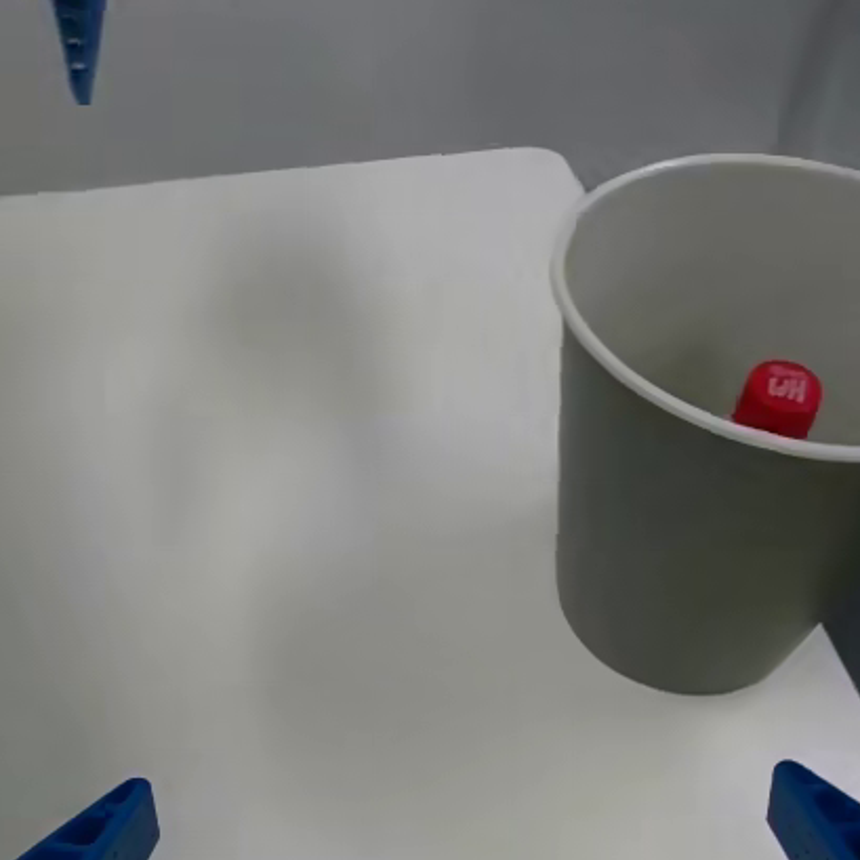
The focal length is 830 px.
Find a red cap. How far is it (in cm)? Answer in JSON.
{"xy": [770, 396], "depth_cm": 32.6}
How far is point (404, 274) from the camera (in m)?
0.73
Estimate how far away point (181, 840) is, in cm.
42.9
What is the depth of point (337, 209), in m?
0.80
